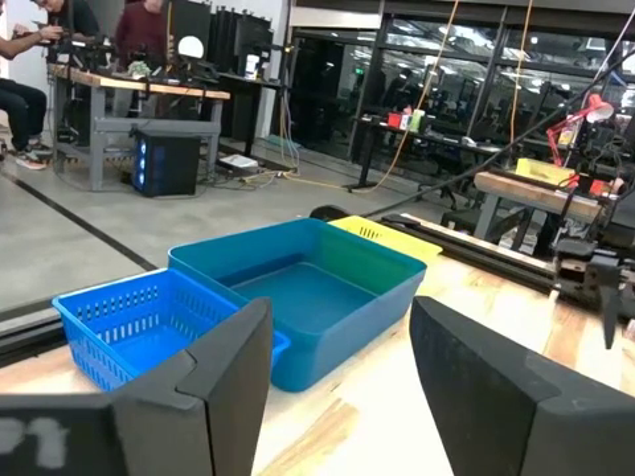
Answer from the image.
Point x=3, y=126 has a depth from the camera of 3.5 meters.
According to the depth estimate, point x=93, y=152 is 3.1 meters from the camera.
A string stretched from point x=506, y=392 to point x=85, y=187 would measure 3.7 meters.
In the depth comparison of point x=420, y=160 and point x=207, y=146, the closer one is point x=207, y=146.
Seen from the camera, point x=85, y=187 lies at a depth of 3.3 meters.
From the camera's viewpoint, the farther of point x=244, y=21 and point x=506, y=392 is point x=244, y=21.
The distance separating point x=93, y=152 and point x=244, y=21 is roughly 1.7 meters.
